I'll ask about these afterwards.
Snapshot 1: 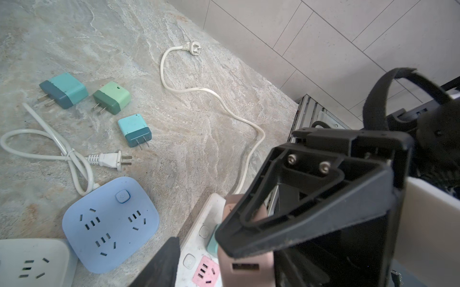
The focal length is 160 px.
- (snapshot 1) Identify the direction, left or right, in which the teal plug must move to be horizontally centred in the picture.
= right
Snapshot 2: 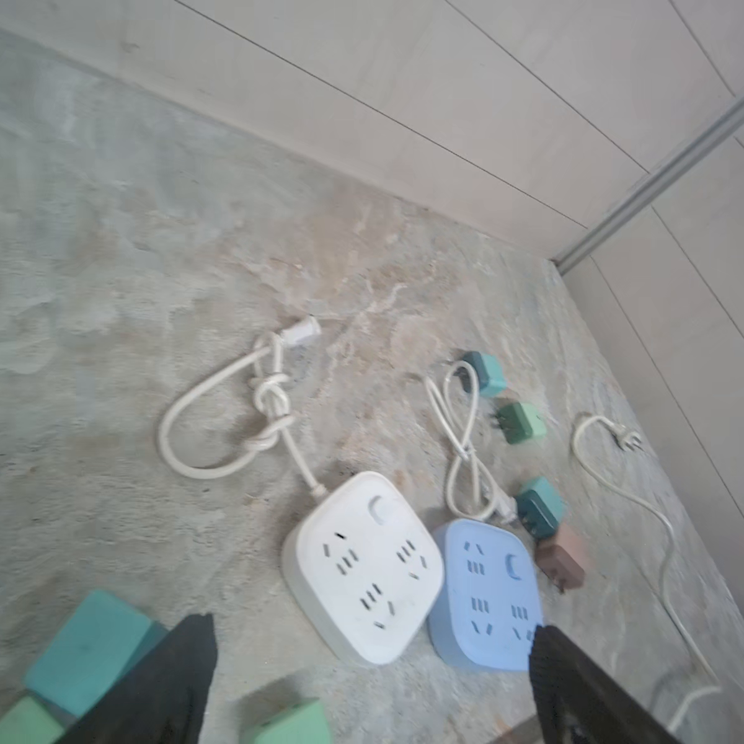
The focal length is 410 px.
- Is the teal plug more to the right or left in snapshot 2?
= right
